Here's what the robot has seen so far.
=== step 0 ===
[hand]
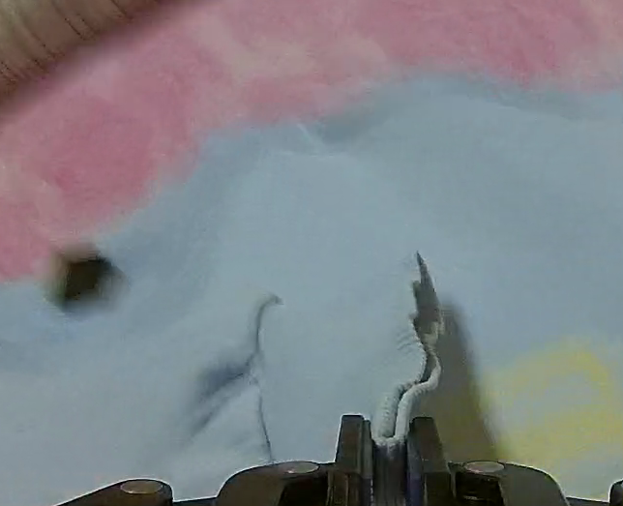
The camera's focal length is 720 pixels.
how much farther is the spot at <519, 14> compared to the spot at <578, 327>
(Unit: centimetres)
~9.7 cm

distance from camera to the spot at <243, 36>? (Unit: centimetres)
~37.5 cm

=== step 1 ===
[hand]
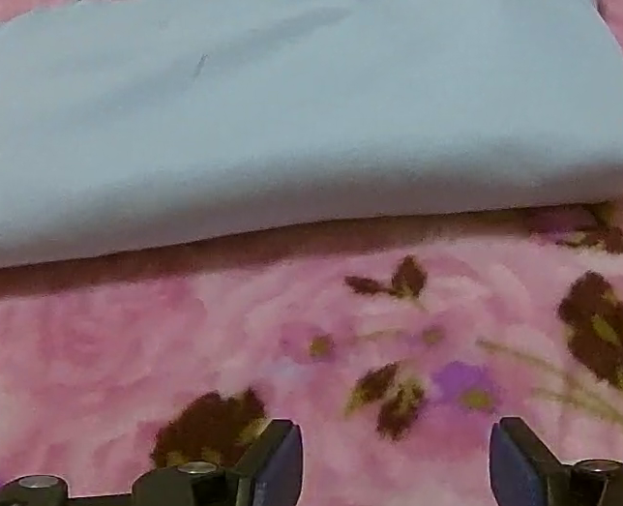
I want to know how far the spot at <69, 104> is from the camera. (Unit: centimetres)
~38.7 cm

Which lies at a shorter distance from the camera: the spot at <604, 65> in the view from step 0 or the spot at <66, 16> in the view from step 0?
The spot at <604, 65> in the view from step 0

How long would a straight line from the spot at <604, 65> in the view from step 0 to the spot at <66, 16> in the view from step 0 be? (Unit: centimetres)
~37.6 cm

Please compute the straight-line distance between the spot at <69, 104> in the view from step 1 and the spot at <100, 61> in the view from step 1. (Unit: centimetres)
~4.7 cm

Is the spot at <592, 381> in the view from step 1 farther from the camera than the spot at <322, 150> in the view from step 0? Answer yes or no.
No

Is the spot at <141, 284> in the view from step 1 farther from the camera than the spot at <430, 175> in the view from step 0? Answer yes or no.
Yes

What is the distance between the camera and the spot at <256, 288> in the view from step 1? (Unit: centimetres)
~27.5 cm

